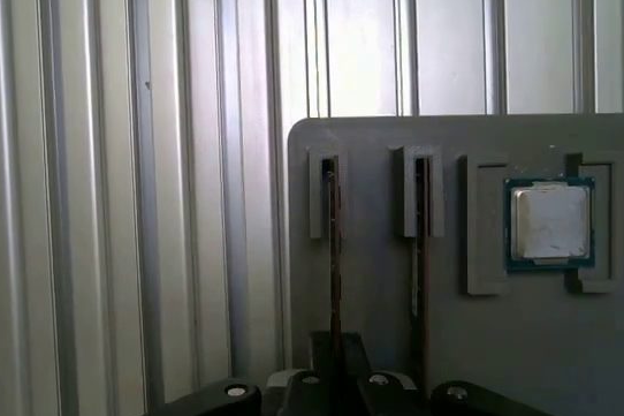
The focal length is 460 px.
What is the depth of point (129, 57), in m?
0.201
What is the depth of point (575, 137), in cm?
19.2
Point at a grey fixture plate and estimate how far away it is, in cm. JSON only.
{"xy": [571, 353], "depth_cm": 19.6}
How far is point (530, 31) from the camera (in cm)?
19.8
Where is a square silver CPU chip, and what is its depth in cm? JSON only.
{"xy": [550, 234], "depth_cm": 18.2}
